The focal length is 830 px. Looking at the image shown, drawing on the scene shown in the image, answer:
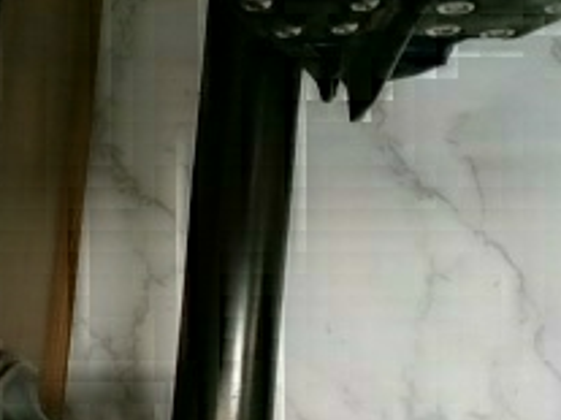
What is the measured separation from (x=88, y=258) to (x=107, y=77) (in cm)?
5.5

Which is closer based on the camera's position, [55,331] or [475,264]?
[55,331]

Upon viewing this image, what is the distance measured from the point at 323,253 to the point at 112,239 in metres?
0.06

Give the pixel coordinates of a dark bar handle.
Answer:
[239,264]

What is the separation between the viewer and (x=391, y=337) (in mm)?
250

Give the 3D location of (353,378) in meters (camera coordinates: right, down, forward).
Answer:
(0.021, 0.049, 0.248)

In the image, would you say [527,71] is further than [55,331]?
Yes

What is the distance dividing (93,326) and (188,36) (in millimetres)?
91

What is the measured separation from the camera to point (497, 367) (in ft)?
0.83

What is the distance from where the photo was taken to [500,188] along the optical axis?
0.26 meters

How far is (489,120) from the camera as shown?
261 millimetres

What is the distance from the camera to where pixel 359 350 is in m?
0.25

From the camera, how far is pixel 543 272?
257 millimetres

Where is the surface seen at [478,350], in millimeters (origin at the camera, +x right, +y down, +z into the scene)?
(57, 41, 252)

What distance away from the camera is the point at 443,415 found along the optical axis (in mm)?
249

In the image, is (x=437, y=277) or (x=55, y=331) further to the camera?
(x=437, y=277)

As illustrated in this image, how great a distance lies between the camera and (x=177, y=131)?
9.80 inches

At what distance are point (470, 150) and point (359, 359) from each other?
0.231ft
